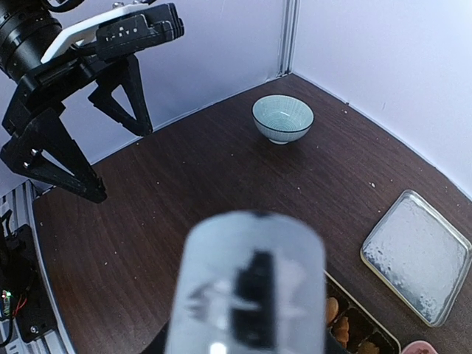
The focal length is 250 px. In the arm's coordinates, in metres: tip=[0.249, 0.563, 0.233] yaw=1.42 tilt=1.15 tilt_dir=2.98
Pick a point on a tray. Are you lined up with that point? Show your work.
Tray: pixel (414, 250)
Spot straight below the gripper: (242, 342)
Error right in the image ≈ 0.274 m
Error up in the image ≈ 0.101 m
Image right, in the arm's axes = (cos(yaw), sin(yaw)) = (cos(1.42), sin(1.42)) = (0.150, 0.989)
Image up, in the arm's axes = (-sin(yaw), cos(yaw)) = (-0.989, 0.150)
Move = error right * image right + error up * image up = 0.274 * (0.150, 0.989) + 0.101 * (-0.989, 0.150) = (-0.059, 0.286) m
New position = tip + move = (0.249, 0.563) + (-0.059, 0.286) = (0.190, 0.849) m
Length of the move = sqrt((-0.059)^2 + 0.286^2) = 0.292 m
Lined up (within 0.02 m)? 0.292 >= 0.02, so no
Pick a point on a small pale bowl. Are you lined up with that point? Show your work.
Small pale bowl: pixel (284, 118)
Spot straight below the gripper: (242, 342)
Error right in the image ≈ 0.088 m
Error up in the image ≈ 0.380 m
Image right, in the arm's axes = (cos(yaw), sin(yaw)) = (cos(1.42), sin(1.42)) = (0.150, 0.989)
Image up, in the arm's axes = (-sin(yaw), cos(yaw)) = (-0.989, 0.150)
Move = error right * image right + error up * image up = 0.088 * (0.150, 0.989) + 0.380 * (-0.989, 0.150) = (-0.363, 0.144) m
New position = tip + move = (0.249, 0.563) + (-0.363, 0.144) = (-0.114, 0.707) m
Length of the move = sqrt((-0.363)^2 + 0.144^2) = 0.391 m
Lined up (within 0.02 m)? 0.391 >= 0.02, so no
